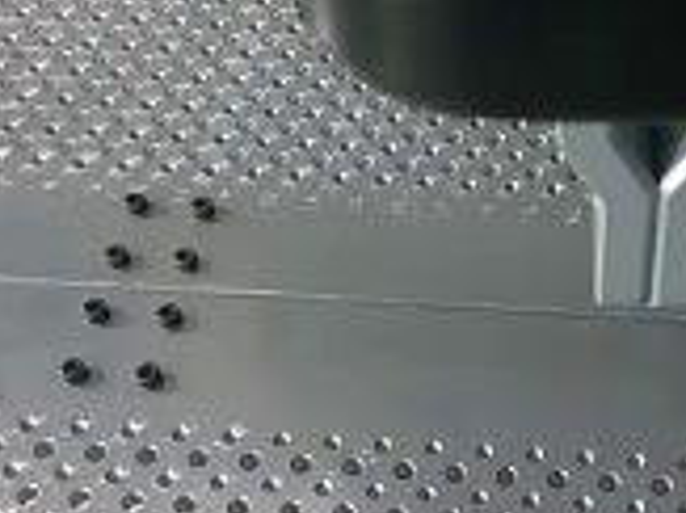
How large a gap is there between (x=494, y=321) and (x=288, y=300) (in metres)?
0.089

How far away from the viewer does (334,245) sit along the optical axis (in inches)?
22.59

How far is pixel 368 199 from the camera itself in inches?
23.16

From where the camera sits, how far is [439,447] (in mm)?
503

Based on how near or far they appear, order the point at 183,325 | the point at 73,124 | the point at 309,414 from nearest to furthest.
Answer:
the point at 309,414, the point at 183,325, the point at 73,124

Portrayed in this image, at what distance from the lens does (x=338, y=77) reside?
0.647 metres

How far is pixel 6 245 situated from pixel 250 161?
0.366 ft

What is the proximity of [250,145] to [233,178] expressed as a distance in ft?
0.073

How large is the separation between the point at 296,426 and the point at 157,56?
0.769 feet

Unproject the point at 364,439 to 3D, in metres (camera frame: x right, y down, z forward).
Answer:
(0.008, 0.072, 0.510)

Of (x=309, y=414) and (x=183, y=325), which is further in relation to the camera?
(x=183, y=325)

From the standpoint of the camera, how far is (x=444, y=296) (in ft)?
1.802

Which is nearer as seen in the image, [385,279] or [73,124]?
[385,279]

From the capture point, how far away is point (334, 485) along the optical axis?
49.8cm

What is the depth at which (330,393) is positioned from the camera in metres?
0.525

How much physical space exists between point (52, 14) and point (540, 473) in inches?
14.40

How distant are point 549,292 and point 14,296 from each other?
0.227 m

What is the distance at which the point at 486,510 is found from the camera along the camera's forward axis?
1.584 feet

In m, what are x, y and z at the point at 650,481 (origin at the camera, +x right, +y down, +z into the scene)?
(0.117, 0.087, 0.481)

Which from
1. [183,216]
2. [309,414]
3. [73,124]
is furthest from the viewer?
[73,124]

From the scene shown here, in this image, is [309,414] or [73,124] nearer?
[309,414]

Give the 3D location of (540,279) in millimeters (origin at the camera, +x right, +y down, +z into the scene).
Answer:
(85, 10, 548)

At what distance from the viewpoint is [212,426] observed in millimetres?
523
